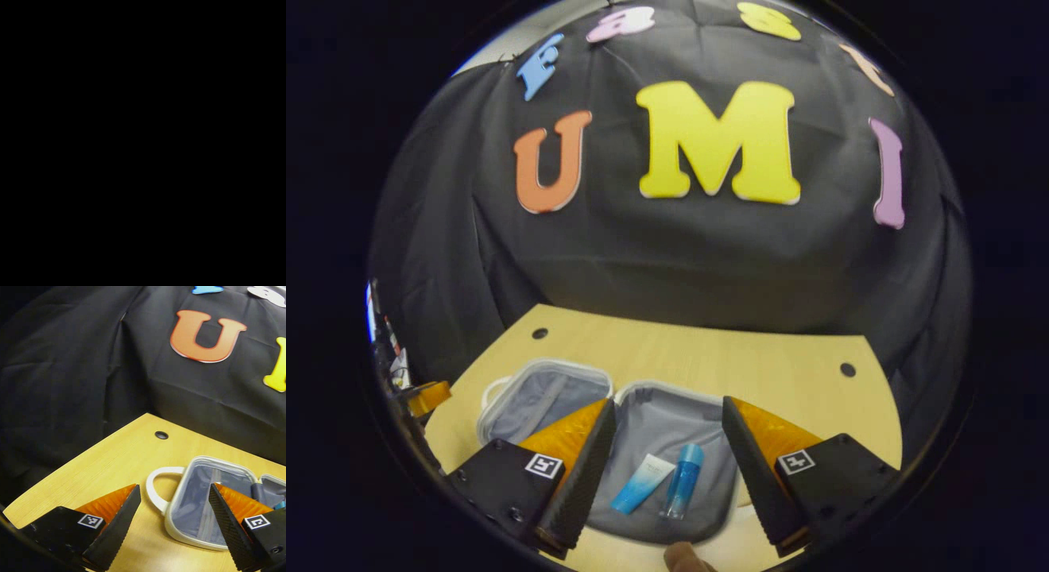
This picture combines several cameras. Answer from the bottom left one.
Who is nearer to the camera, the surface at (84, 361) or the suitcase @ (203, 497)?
the suitcase @ (203, 497)
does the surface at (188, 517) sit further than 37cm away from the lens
no
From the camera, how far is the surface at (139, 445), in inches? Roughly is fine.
18in
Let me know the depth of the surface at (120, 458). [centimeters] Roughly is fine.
38cm
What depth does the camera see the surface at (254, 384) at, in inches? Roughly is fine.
16in
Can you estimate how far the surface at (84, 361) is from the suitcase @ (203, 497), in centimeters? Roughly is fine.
67cm
